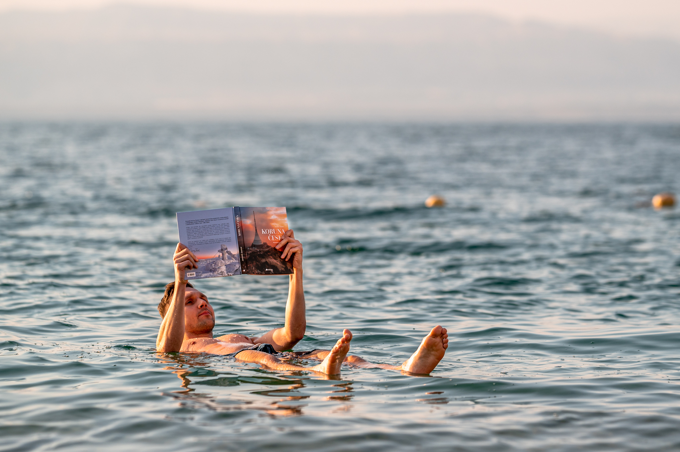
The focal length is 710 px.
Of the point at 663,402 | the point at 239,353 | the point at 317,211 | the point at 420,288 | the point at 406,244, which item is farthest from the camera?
the point at 317,211

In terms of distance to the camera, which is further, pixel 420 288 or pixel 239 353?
pixel 420 288

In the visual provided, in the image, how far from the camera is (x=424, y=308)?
1135 cm

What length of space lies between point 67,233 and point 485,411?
1474 centimetres

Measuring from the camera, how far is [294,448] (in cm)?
550

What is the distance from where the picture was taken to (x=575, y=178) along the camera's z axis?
124ft

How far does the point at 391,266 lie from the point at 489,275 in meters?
2.10

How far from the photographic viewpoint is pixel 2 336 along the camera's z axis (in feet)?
29.6

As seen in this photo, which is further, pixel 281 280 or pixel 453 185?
pixel 453 185

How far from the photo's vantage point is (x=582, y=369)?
7812mm

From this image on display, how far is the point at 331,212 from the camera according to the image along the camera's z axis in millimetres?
23328

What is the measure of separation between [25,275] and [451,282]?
791 centimetres

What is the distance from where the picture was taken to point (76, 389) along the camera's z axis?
6.96 metres

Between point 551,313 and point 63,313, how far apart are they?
7333mm

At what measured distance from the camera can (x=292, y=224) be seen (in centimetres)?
2136

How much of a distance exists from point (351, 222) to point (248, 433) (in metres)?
15.9

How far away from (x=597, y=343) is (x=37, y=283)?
30.5ft

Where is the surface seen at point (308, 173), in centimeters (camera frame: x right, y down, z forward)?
(-174, -289, 3950)

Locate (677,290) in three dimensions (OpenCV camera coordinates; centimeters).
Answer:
(597, 113, 1262)

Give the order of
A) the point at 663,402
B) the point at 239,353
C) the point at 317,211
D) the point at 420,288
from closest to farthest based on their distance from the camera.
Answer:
the point at 663,402
the point at 239,353
the point at 420,288
the point at 317,211

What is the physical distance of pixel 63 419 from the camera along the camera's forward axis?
20.2ft

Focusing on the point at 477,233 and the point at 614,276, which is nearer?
the point at 614,276

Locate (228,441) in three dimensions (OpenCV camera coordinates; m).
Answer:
(-0.86, 1.68, 5.55)
